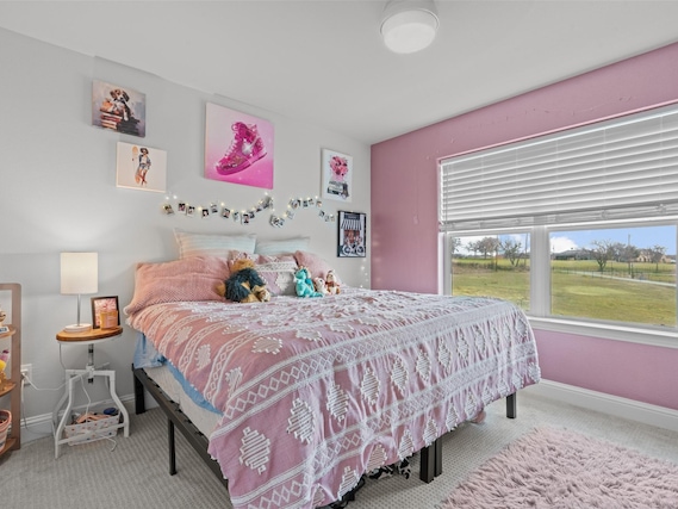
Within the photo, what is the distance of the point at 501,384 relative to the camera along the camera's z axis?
2005 mm

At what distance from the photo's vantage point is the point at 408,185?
3.80 m

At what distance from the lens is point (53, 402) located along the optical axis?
7.47ft

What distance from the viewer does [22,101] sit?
2175 mm

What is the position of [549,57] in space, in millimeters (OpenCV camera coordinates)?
(1457, -1356, 2300)

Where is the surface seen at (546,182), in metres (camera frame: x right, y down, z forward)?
(1.72, -0.59, 2.77)

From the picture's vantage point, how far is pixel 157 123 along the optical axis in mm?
2672

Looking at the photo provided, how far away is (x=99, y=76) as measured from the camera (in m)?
2.42

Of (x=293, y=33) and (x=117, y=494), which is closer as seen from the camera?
(x=117, y=494)

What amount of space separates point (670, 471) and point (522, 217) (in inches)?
74.1

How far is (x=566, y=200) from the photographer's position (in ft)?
8.70

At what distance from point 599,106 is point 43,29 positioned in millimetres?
3706

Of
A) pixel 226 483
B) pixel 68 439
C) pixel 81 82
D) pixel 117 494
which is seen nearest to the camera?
pixel 226 483

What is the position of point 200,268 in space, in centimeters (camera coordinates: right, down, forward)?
(-95, 10, 241)

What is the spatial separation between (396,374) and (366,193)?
3.05 m

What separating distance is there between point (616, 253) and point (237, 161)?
10.3 ft

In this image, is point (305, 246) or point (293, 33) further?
point (305, 246)

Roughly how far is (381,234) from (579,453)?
2.76 meters

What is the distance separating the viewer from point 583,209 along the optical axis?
255 cm

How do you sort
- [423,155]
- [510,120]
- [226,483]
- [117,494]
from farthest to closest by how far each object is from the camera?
[423,155] → [510,120] → [117,494] → [226,483]

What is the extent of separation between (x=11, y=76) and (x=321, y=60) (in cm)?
188

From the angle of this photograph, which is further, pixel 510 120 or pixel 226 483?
pixel 510 120

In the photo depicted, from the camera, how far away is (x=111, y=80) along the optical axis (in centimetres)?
246
